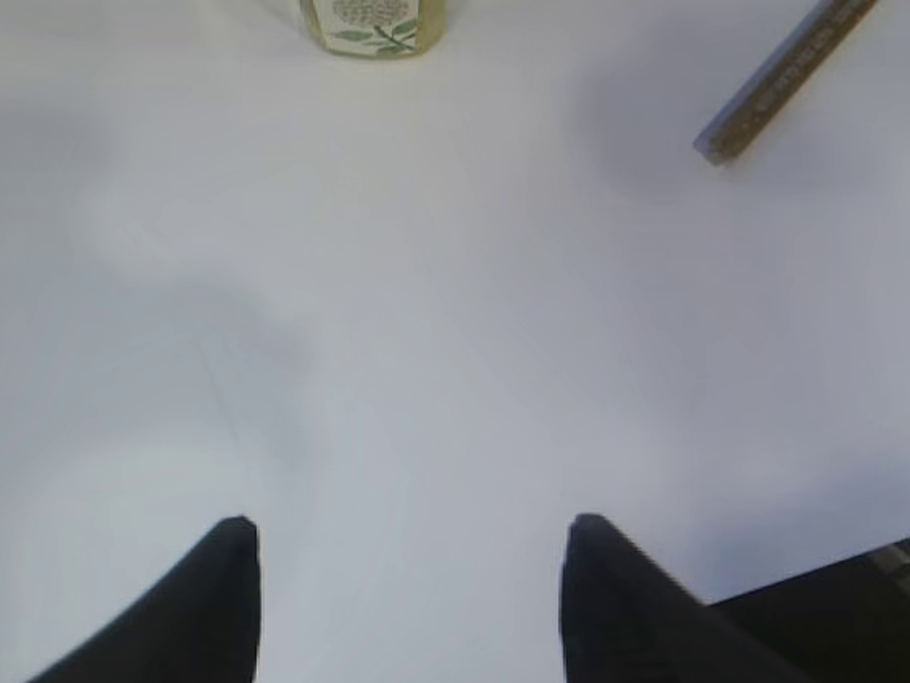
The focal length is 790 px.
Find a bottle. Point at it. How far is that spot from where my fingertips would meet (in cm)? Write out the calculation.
Where the fingertips would meet: at (411, 571), depth ≈ 12.0 cm
Bottle: at (352, 28), depth ≈ 30.4 cm
Ahead = object depth − fingertip depth = 30.4 − 12.0 = 18.4 cm
Right of the fingertips ≈ -1.9 cm
Down from the fingertips ≈ -15.9 cm
Straight-line distance = √(ahead² + right² + down²) = √(18.4² + (-1.9)² + (-15.9)²) = 24.4 cm
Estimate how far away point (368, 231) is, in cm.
33.7
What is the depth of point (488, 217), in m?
0.336
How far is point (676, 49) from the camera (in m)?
0.336
